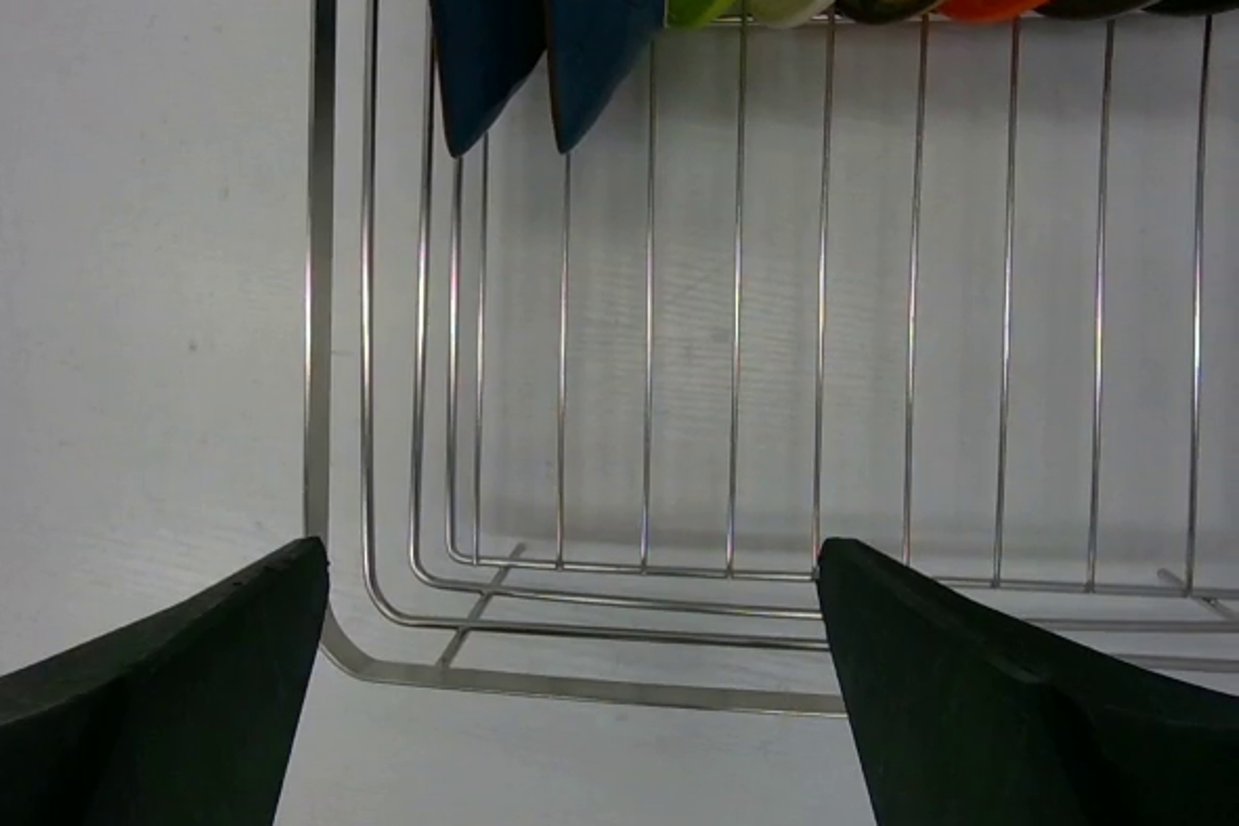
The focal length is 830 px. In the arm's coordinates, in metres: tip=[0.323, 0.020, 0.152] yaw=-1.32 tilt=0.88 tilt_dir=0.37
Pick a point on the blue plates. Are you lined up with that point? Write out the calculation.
Blue plates: at (537, 15)
Where the gripper would land if it went straight down: (631, 504)
Offset right in the image: about -0.018 m
Offset up in the image: about 0.139 m
Image right, in the arm's axes = (cos(yaw), sin(yaw)) = (cos(-1.32), sin(-1.32)) = (0.248, -0.969)
Image up, in the arm's axes = (-sin(yaw), cos(yaw)) = (0.969, 0.248)
Move = offset right * image right + offset up * image up = -0.018 * (0.248, -0.969) + 0.139 * (0.969, 0.248) = (0.130, 0.052) m
Goal = tip + move = (0.323, 0.020) + (0.130, 0.052) = (0.453, 0.072) m
Distance to move = sqrt(0.130^2 + 0.052^2) = 0.140 m
Lined up (within 0.02 m)? 0.140 >= 0.02, so no
